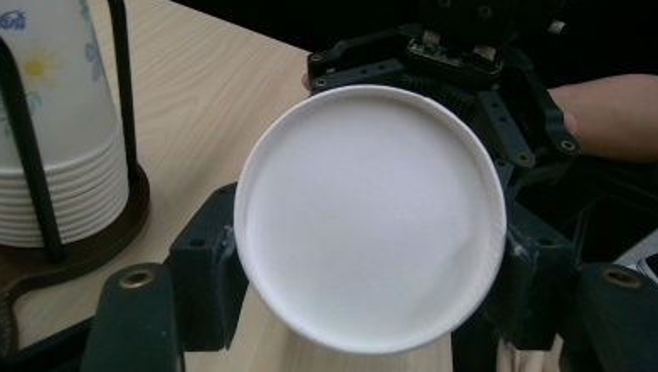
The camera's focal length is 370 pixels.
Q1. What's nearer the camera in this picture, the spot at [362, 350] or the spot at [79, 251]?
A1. spot at [362, 350]

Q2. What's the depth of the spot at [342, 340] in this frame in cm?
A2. 7.5

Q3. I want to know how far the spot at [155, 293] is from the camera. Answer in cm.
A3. 6.3

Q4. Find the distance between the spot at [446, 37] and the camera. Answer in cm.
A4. 18.5

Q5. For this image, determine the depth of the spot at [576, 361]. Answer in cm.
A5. 6.8

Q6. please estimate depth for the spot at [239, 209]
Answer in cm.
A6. 7.8

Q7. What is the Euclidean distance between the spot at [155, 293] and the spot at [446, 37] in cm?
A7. 17.8

